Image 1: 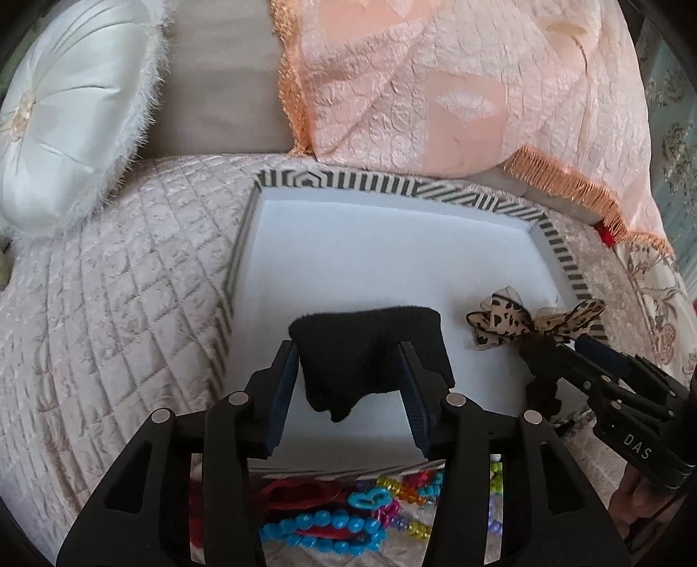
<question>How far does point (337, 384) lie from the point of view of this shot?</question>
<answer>13.0 centimeters.</answer>
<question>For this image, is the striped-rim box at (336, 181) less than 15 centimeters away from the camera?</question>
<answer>No.</answer>
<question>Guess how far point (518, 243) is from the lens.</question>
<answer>26.7 centimeters.</answer>
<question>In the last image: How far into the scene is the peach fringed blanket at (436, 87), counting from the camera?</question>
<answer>23.8 centimeters.</answer>
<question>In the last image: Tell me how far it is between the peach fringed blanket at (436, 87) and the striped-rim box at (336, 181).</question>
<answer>17.7 centimeters.</answer>
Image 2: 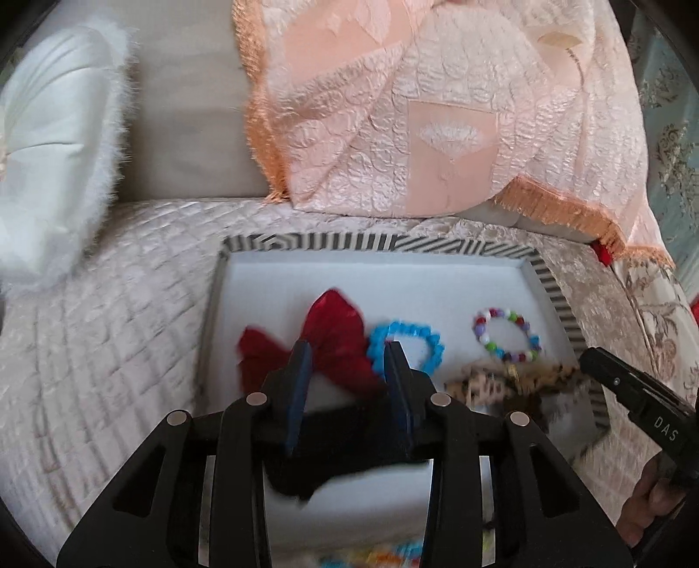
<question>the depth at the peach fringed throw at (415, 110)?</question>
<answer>23.3 centimeters.</answer>
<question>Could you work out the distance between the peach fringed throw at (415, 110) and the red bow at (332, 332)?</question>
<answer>23.9 centimeters.</answer>
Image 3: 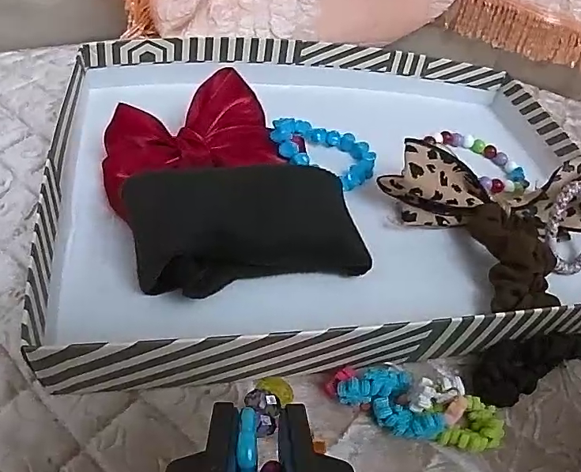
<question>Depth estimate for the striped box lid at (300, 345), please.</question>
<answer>16.4 centimeters.</answer>
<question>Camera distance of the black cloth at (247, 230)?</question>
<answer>19.5 centimeters.</answer>
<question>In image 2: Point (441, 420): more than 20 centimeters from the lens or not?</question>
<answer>No.</answer>
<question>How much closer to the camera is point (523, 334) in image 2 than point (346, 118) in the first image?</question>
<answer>4.5 centimeters.</answer>
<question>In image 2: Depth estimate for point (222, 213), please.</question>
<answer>30.2 centimeters.</answer>
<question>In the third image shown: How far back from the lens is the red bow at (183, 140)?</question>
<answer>24.3 centimeters.</answer>
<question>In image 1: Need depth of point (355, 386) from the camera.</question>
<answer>13.3 centimeters.</answer>
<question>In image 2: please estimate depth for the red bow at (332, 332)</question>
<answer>16.9 centimeters.</answer>
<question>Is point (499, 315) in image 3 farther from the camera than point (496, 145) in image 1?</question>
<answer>No.</answer>
